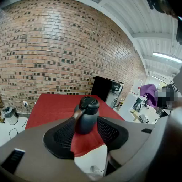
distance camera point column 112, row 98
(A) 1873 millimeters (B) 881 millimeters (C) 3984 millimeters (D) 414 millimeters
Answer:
(B)
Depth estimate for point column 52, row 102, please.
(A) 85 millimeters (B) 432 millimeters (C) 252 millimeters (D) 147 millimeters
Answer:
(B)
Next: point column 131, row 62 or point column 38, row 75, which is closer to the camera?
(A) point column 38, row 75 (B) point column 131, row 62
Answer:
(A)
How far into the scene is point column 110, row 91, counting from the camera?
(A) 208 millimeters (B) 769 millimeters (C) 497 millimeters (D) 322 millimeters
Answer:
(B)
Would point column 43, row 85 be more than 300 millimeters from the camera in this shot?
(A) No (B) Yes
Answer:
(B)
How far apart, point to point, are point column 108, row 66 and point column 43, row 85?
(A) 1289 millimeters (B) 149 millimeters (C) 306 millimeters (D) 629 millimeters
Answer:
(A)
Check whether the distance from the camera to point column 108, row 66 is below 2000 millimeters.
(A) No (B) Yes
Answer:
(B)
